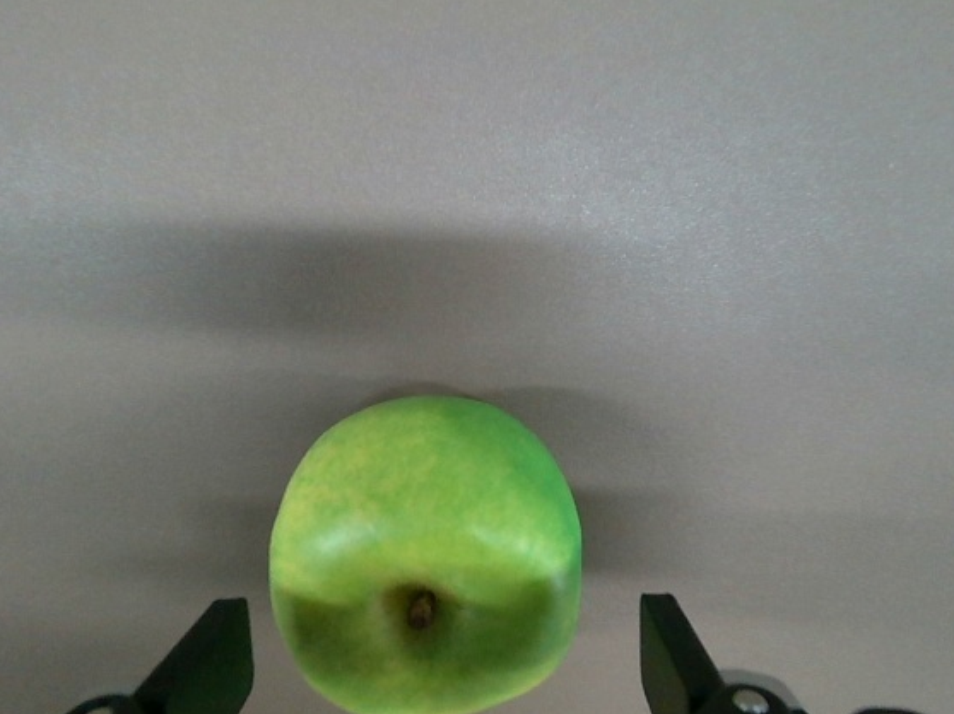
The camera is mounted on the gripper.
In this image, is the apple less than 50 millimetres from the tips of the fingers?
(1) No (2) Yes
2
